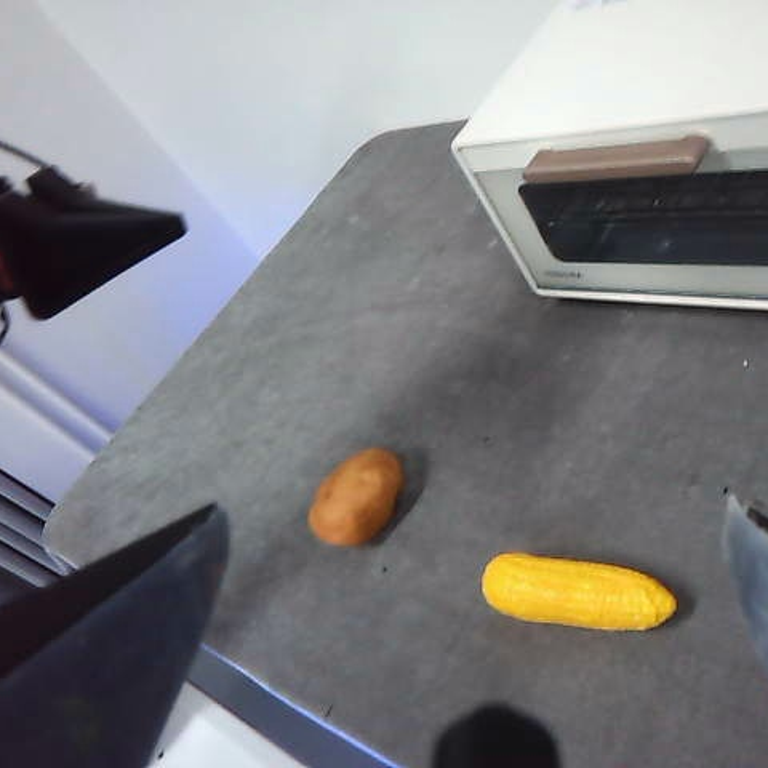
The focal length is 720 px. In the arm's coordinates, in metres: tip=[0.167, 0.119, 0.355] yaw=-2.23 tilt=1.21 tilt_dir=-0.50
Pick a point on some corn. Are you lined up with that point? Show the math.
Corn: at (554, 591)
Where the gripper would land if it went straight down: below the image
Error right in the image ≈ -0.078 m
Error up in the image ≈ 0.169 m
Image right, in the arm's axes = (cos(yaw), sin(yaw)) = (cos(-2.23), sin(-2.23)) = (-0.612, -0.790)
Image up, in the arm's axes = (-sin(yaw), cos(yaw)) = (0.790, -0.612)
Move = error right × image right + error up × image up = -0.078 × (-0.612, -0.790) + 0.169 × (0.790, -0.612) = (0.181, -0.042) m
Target = tip + move = (0.167, 0.119) + (0.181, -0.042) = (0.348, 0.077) m
Distance to move = √(0.181² + (-0.042)²) = 0.186 m
Lined up (within 0.02 m)? 0.186 ≥ 0.02, so no
